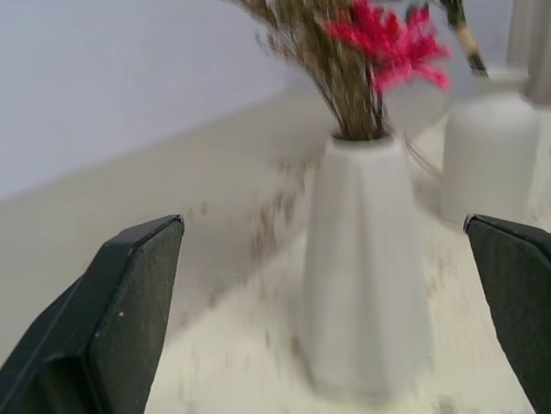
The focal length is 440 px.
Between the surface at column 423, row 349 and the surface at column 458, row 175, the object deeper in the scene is the surface at column 458, row 175.
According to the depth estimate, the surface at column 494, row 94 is 342 mm from the camera.
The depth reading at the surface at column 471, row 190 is 368 mm.
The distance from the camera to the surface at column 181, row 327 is 309 mm.
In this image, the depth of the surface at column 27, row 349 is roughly 60 mm.
